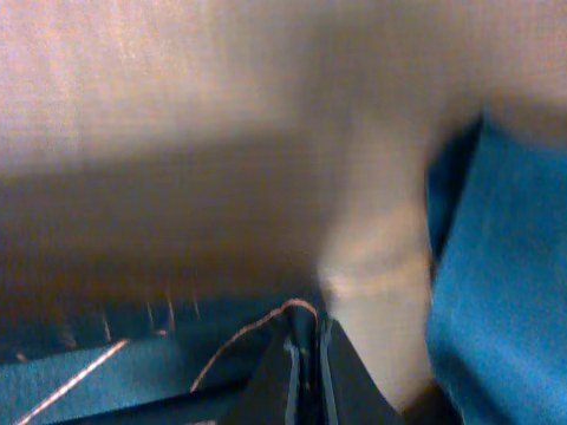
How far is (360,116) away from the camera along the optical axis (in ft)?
0.69

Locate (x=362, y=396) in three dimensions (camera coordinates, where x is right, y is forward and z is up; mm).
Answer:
(13, 61, -30)

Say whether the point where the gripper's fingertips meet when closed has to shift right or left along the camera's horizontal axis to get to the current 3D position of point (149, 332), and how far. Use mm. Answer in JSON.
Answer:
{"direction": "left", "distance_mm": 70}

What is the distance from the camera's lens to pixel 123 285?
21.2 cm

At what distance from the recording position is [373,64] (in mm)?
208

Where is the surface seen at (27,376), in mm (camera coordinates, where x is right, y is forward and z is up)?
(-115, 179, -74)

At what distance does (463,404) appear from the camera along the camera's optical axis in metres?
0.20

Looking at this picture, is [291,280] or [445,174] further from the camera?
[291,280]

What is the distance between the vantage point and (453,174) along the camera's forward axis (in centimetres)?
19.4

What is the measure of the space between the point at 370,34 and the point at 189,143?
0.11 m

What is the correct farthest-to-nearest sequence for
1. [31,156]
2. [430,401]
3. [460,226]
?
[430,401]
[31,156]
[460,226]

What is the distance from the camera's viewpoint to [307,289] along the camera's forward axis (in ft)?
0.71

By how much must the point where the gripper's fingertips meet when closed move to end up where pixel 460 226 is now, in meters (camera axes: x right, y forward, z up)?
(0.079, 0.084, 0.028)

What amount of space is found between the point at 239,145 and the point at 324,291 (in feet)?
0.31

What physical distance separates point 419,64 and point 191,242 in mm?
160

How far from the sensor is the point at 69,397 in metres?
0.18

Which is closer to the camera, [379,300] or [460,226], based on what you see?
[460,226]

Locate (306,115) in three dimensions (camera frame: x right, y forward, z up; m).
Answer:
(0.013, 0.208, 0.053)

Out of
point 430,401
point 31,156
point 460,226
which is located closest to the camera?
point 460,226

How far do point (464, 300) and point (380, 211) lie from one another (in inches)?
2.52

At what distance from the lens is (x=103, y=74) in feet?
0.66

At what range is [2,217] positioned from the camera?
0.671ft

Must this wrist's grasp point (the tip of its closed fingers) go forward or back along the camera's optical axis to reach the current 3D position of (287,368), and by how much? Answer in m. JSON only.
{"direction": "back", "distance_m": 0.021}

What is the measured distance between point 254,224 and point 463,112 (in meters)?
0.14

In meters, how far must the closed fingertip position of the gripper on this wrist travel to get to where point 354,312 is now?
0.13

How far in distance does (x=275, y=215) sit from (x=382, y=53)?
4.20 inches
